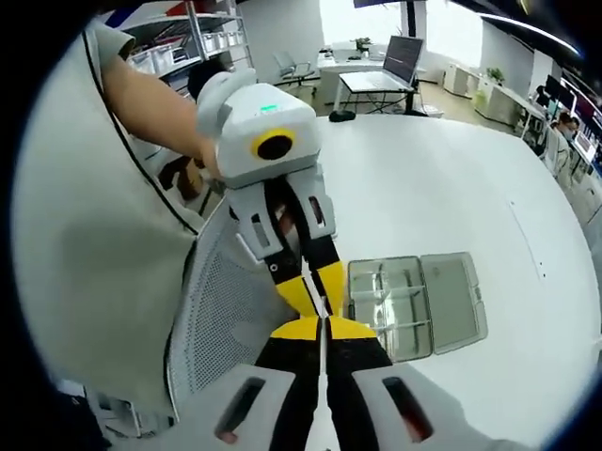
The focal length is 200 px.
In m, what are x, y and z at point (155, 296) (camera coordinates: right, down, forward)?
(-0.167, 0.071, 0.147)

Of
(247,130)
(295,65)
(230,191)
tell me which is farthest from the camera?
(295,65)

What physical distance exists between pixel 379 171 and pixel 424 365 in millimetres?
443

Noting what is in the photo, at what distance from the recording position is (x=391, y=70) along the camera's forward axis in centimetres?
67.8

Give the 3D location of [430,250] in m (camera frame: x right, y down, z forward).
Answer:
(0.220, 0.042, 0.337)

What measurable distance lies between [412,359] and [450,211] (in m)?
0.328

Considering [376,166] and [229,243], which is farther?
[376,166]

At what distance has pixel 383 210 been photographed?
0.403m

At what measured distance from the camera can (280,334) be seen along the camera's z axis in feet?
0.274

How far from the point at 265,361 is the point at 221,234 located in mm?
231

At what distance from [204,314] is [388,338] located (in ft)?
0.891

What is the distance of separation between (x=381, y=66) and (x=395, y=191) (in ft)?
6.588

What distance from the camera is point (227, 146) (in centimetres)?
10.1

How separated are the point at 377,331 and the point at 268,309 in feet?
0.600

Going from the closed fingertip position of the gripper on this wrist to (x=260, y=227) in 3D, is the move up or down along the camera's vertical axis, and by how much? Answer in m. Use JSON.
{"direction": "up", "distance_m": 0.056}

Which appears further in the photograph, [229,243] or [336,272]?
[229,243]

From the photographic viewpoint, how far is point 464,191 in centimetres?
40.7

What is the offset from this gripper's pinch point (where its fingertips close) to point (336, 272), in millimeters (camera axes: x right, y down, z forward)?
(4, -22, 21)

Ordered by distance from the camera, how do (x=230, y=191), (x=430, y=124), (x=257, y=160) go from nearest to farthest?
(x=257, y=160) → (x=230, y=191) → (x=430, y=124)

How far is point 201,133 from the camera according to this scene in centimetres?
11.0

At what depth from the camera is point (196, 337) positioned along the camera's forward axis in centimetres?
18.6

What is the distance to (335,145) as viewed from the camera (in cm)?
56.5

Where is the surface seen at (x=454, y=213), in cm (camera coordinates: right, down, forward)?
(31.7, -3.4, 37.4)

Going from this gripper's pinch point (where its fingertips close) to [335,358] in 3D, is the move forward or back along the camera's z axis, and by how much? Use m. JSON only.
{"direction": "back", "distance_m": 0.061}

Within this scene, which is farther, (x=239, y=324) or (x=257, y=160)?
(x=239, y=324)

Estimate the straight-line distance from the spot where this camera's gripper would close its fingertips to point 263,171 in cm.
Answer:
10.7

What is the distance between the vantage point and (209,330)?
209 mm
